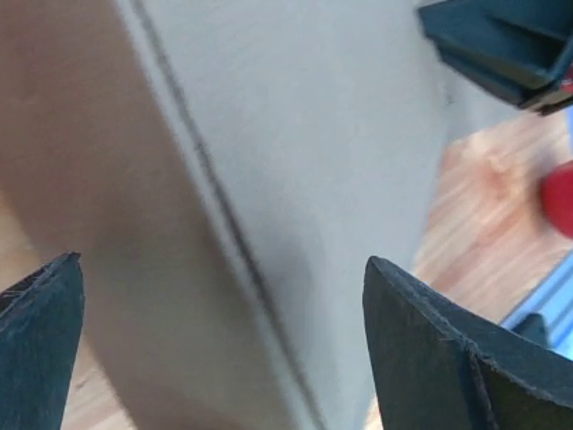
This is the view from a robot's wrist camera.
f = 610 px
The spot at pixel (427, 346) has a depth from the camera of 11 centimeters.
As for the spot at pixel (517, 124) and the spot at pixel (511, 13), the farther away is the spot at pixel (517, 124).
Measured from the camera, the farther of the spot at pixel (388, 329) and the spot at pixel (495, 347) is the spot at pixel (388, 329).
